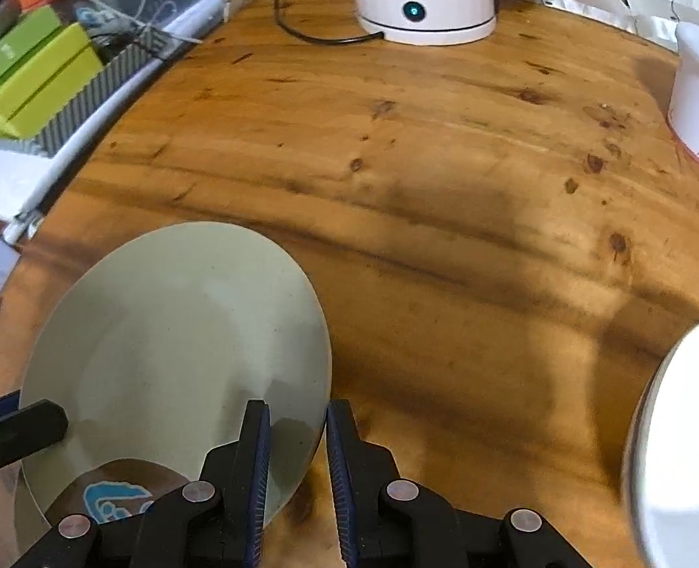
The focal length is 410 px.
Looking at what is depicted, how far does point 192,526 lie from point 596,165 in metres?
0.298

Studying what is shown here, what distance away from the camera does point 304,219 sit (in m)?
0.245

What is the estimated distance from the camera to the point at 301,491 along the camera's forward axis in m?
0.170

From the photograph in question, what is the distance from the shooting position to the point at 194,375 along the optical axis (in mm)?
144

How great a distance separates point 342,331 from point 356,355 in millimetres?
15

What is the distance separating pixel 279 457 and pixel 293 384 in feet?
0.082

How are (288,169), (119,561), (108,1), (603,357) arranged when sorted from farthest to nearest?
(108,1) → (288,169) → (603,357) → (119,561)

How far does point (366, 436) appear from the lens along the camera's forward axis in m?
0.179

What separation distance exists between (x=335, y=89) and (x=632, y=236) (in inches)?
9.75

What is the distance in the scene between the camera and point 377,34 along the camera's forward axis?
338 mm

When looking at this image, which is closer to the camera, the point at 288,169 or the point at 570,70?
the point at 288,169

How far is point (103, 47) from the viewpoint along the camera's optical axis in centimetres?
39.6

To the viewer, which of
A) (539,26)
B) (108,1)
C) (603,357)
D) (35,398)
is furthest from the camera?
(108,1)

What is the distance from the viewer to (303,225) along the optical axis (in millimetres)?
243

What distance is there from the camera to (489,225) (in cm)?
22.5

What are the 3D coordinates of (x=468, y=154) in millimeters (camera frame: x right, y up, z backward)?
(81, 86, -253)

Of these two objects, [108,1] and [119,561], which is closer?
[119,561]

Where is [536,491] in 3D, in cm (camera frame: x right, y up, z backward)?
(8.9, -9.2, -15.4)

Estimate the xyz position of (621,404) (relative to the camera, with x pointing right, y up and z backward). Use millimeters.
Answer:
(140, -57, -165)

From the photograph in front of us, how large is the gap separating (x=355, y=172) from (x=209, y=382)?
169mm

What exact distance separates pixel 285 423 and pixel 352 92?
0.268 m

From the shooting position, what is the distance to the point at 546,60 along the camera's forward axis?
30.3cm
